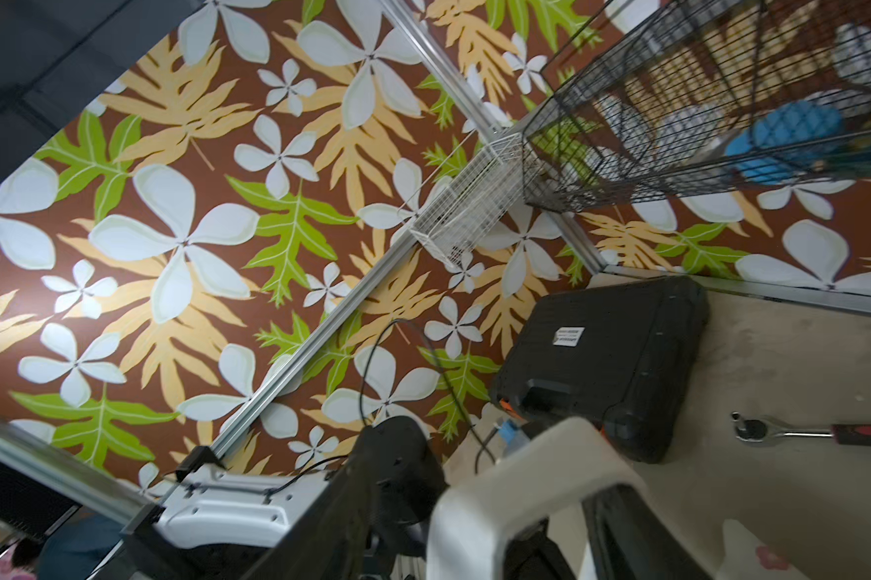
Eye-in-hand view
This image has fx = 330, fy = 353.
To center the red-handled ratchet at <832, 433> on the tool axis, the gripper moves 36.0 cm to the right and 18.8 cm down.
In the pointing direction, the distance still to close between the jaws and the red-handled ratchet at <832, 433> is 17.6 cm.
